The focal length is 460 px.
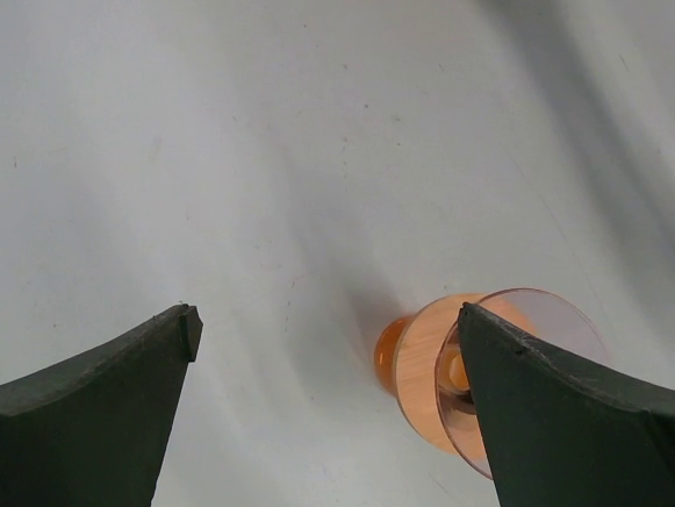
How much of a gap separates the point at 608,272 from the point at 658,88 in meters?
0.249

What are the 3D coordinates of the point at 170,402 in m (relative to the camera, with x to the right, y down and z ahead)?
(-0.048, 0.043, 0.129)

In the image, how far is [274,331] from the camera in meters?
0.454

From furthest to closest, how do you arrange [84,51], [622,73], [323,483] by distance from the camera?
[622,73] → [84,51] → [323,483]

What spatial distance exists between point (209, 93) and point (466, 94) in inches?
11.36

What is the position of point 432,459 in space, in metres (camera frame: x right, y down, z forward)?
(0.097, 0.210, 0.459)

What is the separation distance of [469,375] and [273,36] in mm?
469

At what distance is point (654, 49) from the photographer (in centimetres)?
57.8

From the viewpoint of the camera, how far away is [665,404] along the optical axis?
0.229 feet

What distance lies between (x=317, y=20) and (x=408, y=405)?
1.388ft

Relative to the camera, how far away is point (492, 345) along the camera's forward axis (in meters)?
0.121

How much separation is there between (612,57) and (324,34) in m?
0.360

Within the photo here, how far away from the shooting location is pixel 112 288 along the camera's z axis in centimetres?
43.7

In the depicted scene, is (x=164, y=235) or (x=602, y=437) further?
(x=164, y=235)

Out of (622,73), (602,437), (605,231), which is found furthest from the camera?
(622,73)

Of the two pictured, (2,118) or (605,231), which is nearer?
(2,118)

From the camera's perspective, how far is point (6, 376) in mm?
412

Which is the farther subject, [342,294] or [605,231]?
[605,231]

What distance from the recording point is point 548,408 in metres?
0.090

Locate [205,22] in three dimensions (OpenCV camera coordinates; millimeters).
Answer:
(-144, -251, 492)

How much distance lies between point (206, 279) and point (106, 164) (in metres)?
0.155

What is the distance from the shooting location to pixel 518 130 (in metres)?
0.531

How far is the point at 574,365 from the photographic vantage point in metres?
0.094
